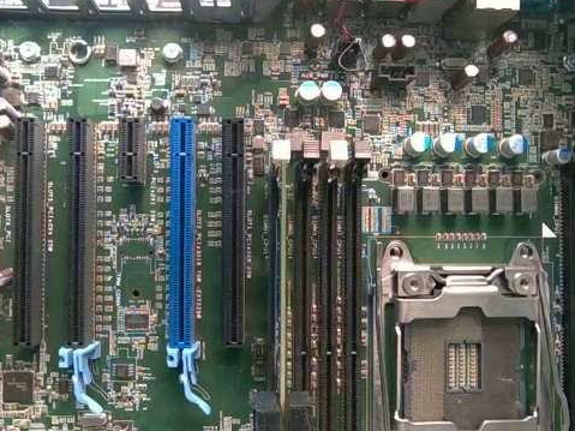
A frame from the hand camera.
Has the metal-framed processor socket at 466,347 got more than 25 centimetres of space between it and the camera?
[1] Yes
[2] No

2

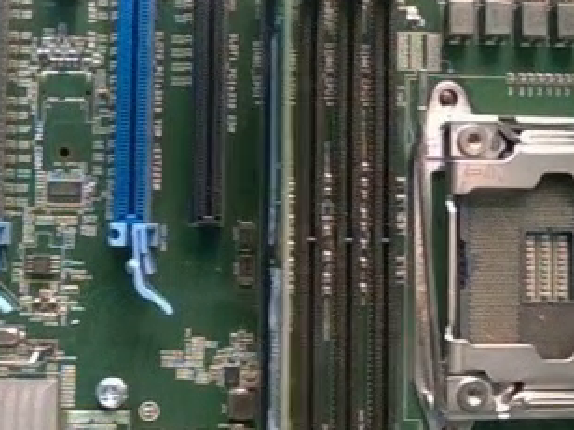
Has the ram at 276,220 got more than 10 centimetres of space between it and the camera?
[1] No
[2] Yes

2

